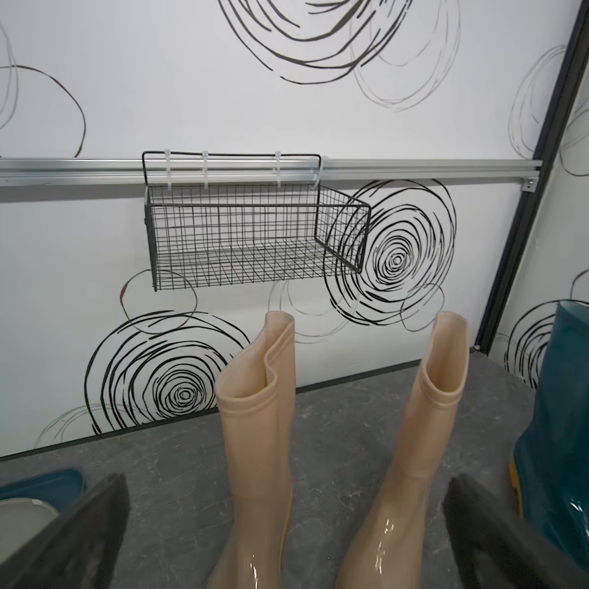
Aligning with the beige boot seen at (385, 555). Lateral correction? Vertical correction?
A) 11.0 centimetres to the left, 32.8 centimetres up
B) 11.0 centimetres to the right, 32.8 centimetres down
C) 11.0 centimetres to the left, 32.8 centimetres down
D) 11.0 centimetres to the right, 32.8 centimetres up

B)

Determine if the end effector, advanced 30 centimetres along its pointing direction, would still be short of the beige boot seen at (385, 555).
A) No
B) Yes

A)

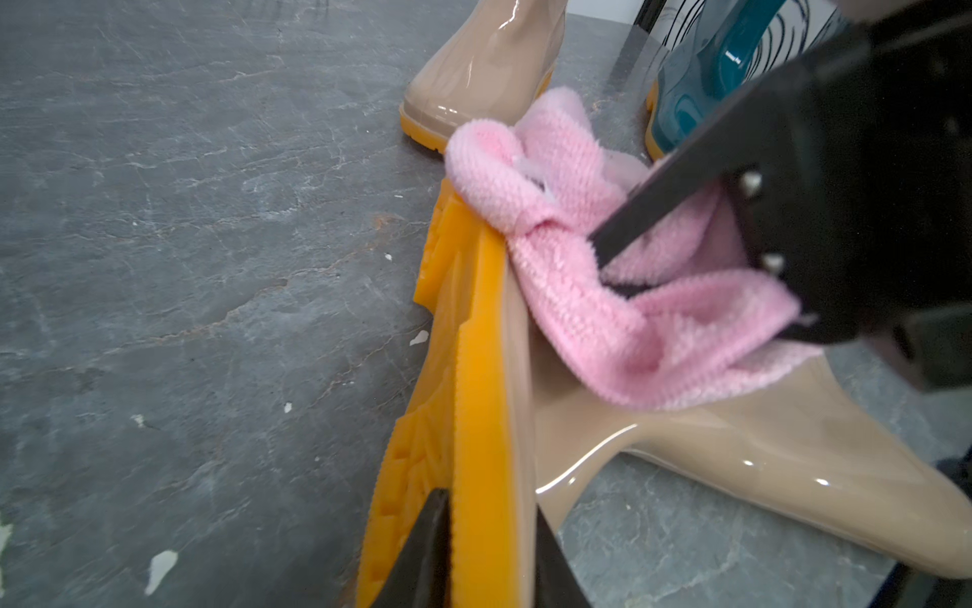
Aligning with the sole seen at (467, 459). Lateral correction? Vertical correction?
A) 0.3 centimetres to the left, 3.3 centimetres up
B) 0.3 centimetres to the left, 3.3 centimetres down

A)

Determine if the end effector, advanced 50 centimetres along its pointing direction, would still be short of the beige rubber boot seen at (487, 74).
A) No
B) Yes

A)

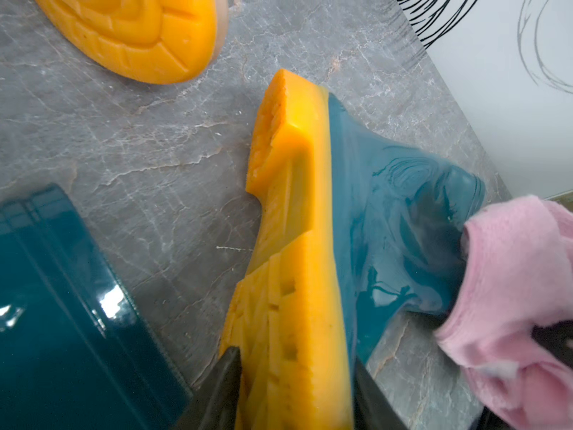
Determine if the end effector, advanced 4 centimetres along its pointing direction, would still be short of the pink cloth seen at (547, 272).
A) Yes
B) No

A)

